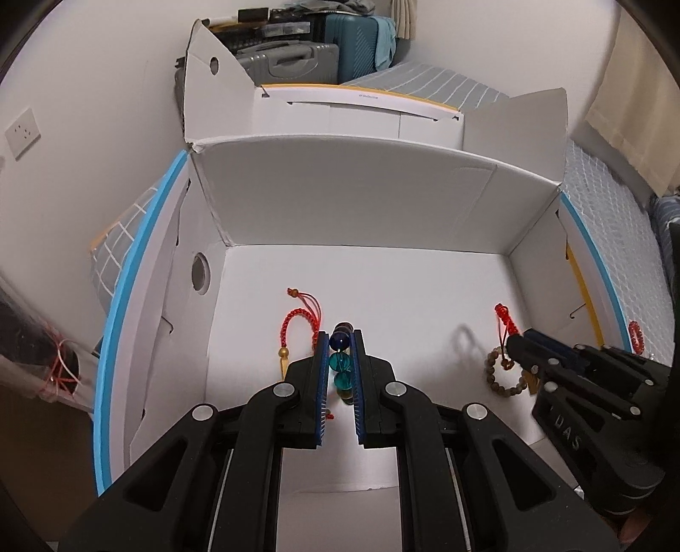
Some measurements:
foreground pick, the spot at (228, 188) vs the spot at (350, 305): the spot at (228, 188)
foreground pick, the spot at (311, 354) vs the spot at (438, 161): the spot at (438, 161)
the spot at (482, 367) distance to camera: 8.0 in
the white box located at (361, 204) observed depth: 8.3 in
